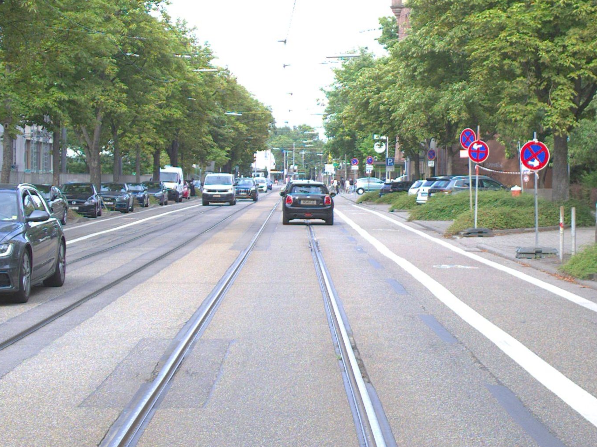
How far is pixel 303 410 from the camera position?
32.4ft

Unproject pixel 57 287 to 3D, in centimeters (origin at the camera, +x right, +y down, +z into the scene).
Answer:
(-332, 88, 2087)

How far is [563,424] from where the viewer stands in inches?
377

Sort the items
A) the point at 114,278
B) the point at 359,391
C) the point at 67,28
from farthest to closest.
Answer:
1. the point at 67,28
2. the point at 114,278
3. the point at 359,391

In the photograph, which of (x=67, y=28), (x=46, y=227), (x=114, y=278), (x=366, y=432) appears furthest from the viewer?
(x=67, y=28)

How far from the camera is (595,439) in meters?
8.99

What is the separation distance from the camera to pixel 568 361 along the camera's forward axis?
13.0 meters

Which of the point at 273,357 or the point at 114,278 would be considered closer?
the point at 273,357

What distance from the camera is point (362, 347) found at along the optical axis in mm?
13930

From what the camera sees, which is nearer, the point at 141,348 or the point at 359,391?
the point at 359,391

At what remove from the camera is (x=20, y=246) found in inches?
716

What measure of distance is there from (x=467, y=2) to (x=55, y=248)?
26954 mm

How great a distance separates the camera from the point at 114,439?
28.9 feet

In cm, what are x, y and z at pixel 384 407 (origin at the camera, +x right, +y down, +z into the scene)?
(57, 121, 1002)

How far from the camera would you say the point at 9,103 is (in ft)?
151

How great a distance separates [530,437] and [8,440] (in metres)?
3.07

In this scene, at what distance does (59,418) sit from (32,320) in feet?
22.2

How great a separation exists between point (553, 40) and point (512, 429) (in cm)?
3333

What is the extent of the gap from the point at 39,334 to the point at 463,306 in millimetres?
5808

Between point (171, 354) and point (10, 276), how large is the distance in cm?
541

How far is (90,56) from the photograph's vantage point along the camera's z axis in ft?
158

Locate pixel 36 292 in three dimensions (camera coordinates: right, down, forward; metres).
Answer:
(-3.21, 0.84, 18.54)

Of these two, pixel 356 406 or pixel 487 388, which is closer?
pixel 356 406
